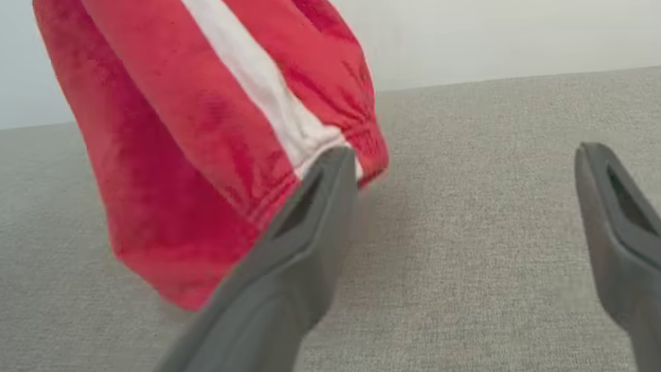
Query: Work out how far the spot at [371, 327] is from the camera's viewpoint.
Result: 25.1 cm
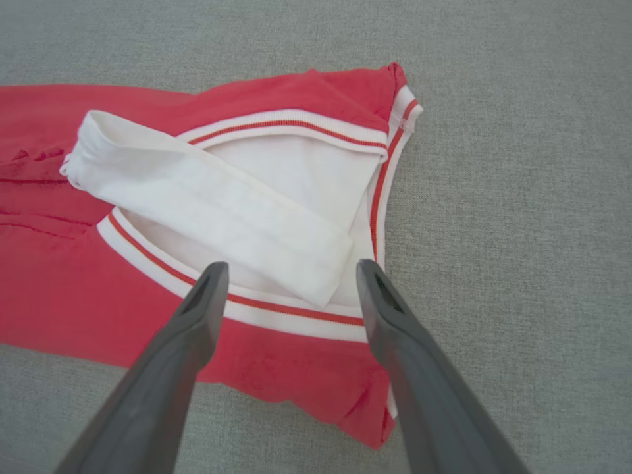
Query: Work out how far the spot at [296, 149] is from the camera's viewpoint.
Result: 16.3 cm
